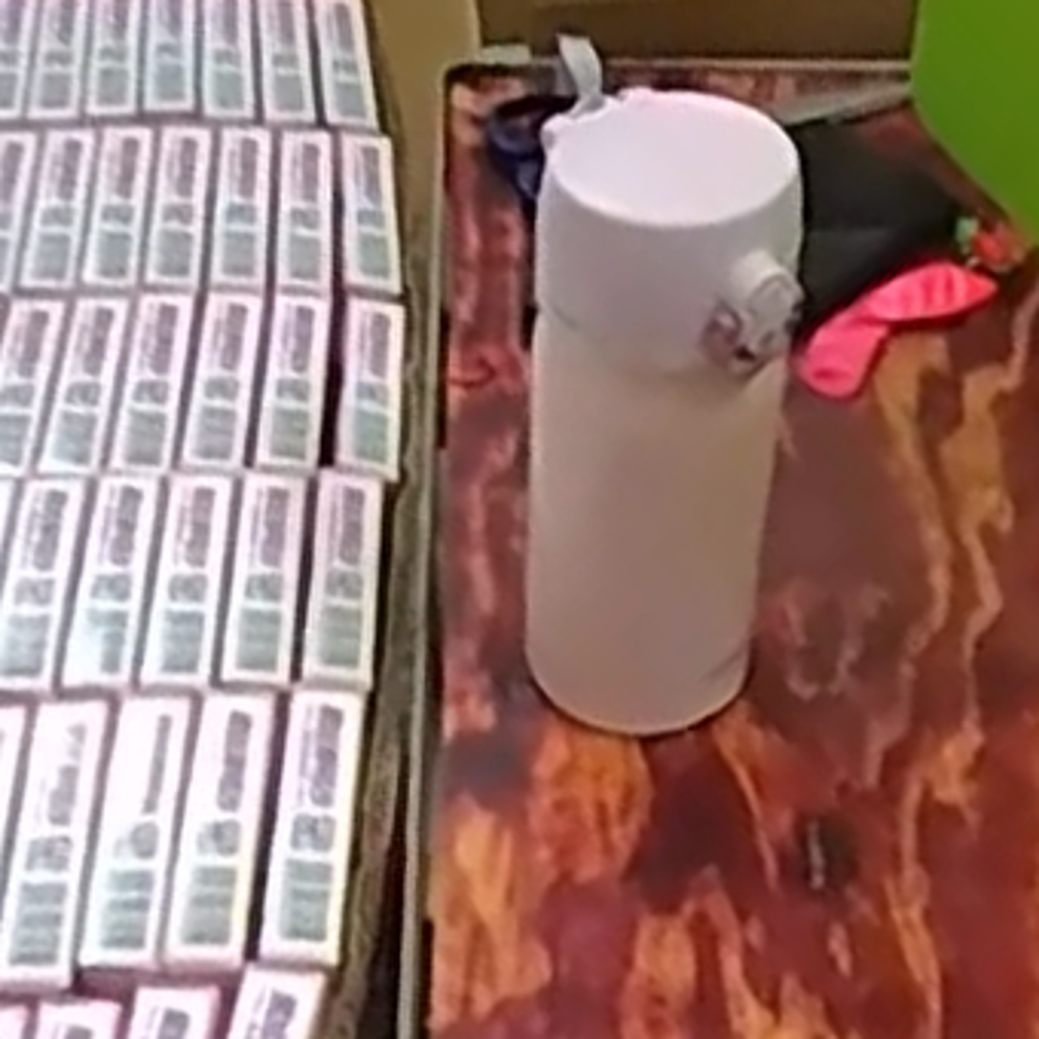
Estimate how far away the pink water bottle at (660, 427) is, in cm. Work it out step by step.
Opposite edges: (678, 91), (638, 736)
Real size ≈ 17.8 cm
Apparent size = √((678 - 638)² + (736 - 91)²) = 646 px
Focal length ≈ 2070 px
Distance = focal length × real size / apparent size = 2070 × 17.8 / 646 = 57.0 cm
